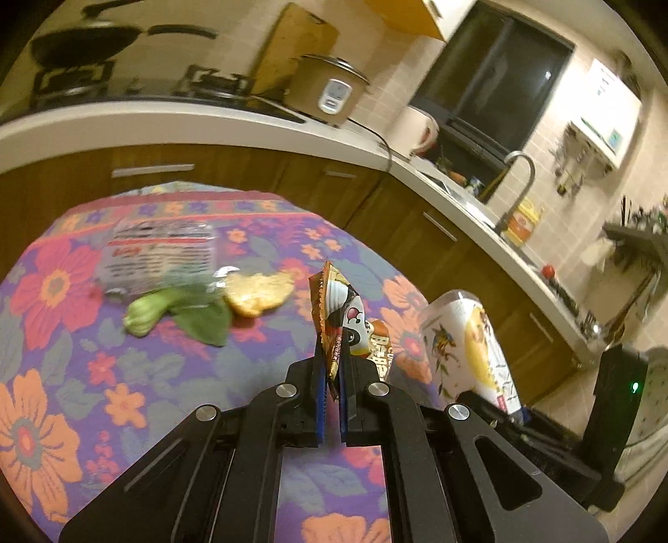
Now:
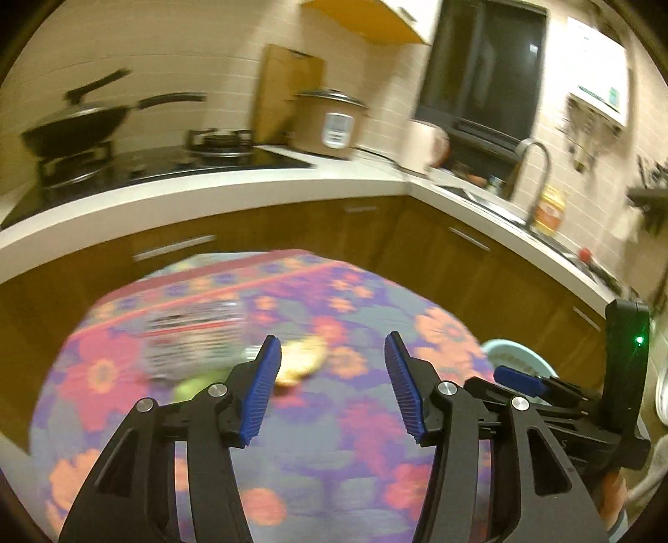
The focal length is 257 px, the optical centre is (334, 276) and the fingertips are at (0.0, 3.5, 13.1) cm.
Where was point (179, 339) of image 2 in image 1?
[144, 250]
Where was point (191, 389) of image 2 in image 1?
[149, 306]
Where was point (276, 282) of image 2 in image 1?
[250, 219]
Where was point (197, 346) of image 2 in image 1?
[163, 259]
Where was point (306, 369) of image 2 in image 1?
[271, 304]
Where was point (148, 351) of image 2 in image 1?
[108, 260]
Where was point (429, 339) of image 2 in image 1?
[394, 302]
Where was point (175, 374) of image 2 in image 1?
[134, 288]
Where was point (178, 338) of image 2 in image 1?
[143, 249]
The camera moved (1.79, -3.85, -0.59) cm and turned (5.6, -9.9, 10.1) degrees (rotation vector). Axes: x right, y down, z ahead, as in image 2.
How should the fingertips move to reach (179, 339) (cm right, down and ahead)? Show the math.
In image 1: (144, 250)
Lens distortion: too large to triangulate
Depth by eye ≈ 21.1 cm
Right of the camera ≈ -15.0 cm
Down from the camera ≈ 6.1 cm
Offset = (right, down, depth) - fingertips = (-15.0, 6.1, 21.1) - (0.0, 3.5, 13.1) = (-15.0, 2.6, 8.0) cm
Between the fingers? no
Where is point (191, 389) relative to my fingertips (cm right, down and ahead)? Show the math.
In image 1: (149, 306)
Lens distortion: too large to triangulate
Depth by eye ≈ 19.3 cm
Right of the camera ≈ -13.1 cm
Down from the camera ≈ 10.3 cm
Offset = (right, down, depth) - fingertips = (-13.1, 10.3, 19.3) - (0.0, 3.5, 13.1) = (-13.1, 6.8, 6.2) cm
Between the fingers? no
